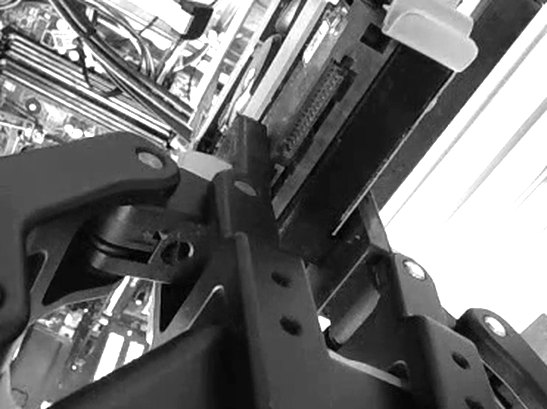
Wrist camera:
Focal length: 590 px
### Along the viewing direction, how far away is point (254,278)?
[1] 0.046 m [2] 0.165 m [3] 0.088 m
[3] 0.088 m

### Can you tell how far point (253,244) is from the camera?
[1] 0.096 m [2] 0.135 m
[1] 0.096 m

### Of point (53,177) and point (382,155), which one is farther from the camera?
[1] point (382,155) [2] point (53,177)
[1] point (382,155)

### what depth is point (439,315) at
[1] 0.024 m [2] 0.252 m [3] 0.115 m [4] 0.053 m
[3] 0.115 m

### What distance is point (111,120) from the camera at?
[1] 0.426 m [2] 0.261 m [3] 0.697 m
[1] 0.426 m

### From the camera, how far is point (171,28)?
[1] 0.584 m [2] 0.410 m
[2] 0.410 m

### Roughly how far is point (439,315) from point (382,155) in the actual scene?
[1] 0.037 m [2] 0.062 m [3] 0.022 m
[1] 0.037 m

